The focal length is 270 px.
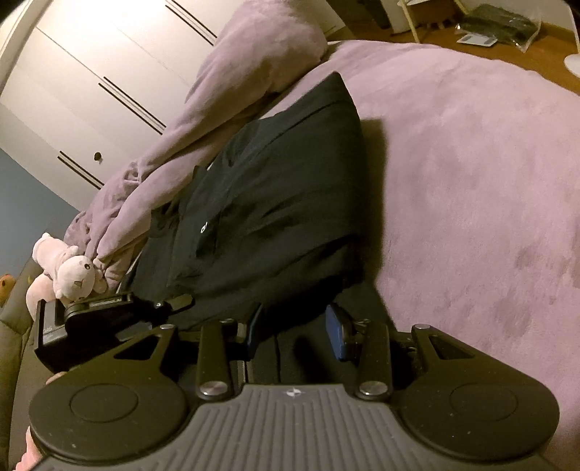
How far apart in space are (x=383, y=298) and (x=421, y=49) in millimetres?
388

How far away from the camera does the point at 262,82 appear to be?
0.522 metres

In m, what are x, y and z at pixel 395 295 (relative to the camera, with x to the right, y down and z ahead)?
(0.062, 0.030, 0.155)

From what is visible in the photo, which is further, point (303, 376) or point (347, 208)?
point (347, 208)

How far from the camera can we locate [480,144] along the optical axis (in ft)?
0.522

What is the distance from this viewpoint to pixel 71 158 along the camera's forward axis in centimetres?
166.9

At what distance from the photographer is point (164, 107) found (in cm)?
170.6

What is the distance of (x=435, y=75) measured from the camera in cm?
23.4

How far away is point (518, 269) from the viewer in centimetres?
11.2

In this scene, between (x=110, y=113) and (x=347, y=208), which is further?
(x=110, y=113)

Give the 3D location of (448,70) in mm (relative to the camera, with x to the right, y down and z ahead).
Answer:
(177, -203, 224)

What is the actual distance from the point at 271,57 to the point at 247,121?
0.593 ft

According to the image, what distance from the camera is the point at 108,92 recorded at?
4.792 ft

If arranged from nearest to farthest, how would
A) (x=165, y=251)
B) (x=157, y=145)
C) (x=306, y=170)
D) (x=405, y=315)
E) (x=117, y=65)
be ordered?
1. (x=405, y=315)
2. (x=306, y=170)
3. (x=165, y=251)
4. (x=157, y=145)
5. (x=117, y=65)

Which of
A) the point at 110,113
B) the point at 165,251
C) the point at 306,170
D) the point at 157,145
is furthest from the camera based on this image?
the point at 110,113

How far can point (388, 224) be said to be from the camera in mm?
186

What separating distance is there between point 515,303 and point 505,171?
0.305ft

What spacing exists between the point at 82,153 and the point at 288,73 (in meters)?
2.210

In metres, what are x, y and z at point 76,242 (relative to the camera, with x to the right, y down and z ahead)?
(-1.071, -0.015, 0.999)

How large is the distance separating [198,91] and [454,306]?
0.659 m

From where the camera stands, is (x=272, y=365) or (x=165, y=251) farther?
(x=165, y=251)

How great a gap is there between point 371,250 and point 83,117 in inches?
96.87

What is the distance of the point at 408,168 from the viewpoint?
19.9 cm
